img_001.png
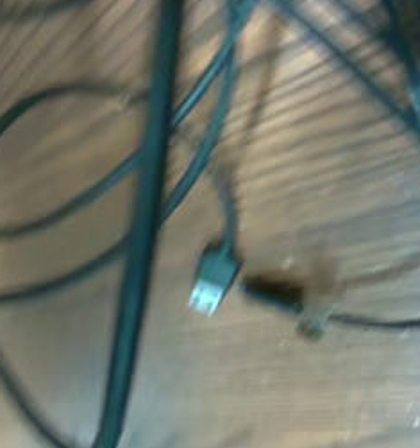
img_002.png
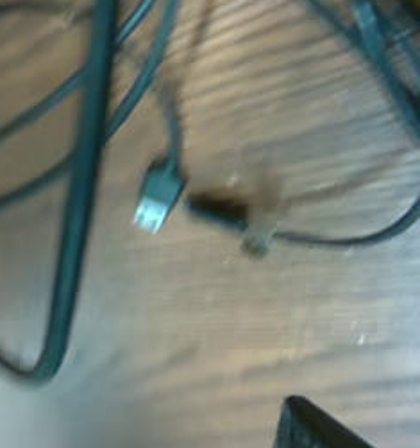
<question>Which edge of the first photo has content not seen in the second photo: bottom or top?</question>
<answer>top</answer>
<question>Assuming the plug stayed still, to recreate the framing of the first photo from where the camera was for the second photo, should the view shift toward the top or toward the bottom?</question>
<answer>toward the top</answer>
